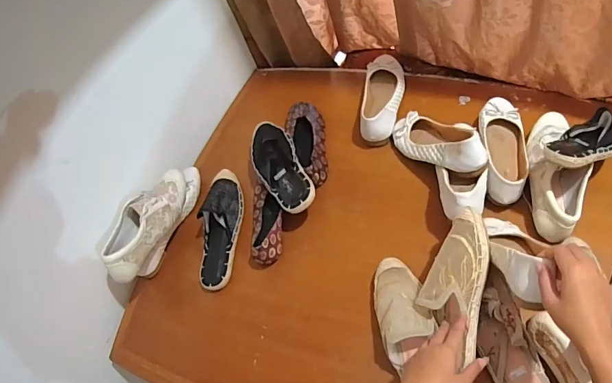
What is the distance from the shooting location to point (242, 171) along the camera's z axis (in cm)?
87.9

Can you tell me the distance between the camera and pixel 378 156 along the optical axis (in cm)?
79.6

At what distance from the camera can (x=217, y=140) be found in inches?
38.43

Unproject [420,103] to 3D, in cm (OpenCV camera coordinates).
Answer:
(22.6, -18.5, 83.4)

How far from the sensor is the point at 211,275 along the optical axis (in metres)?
0.74

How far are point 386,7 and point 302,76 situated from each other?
0.29 metres

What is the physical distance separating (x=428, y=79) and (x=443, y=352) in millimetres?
646

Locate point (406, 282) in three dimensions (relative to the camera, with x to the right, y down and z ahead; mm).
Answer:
(144, 132, 585)

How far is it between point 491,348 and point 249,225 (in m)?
0.48

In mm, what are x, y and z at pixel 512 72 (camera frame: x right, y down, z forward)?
(405, -261, 772)

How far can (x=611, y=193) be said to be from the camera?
60.5cm

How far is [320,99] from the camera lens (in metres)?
0.96

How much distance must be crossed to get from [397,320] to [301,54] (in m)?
0.73

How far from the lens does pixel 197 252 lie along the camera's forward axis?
31.62 inches

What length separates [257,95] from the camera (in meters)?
1.03

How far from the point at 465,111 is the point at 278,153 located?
368mm

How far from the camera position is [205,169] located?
91.7cm

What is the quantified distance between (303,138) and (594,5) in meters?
0.58
